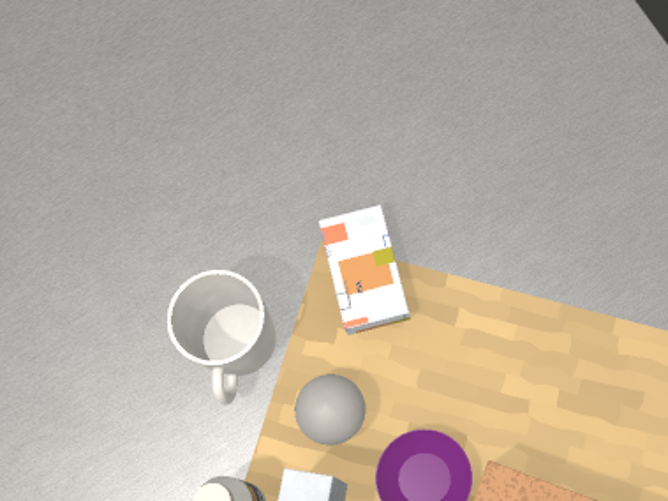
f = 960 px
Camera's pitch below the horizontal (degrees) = 71
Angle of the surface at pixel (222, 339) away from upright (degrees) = 90
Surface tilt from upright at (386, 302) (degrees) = 90
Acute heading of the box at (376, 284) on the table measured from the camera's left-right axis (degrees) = 77
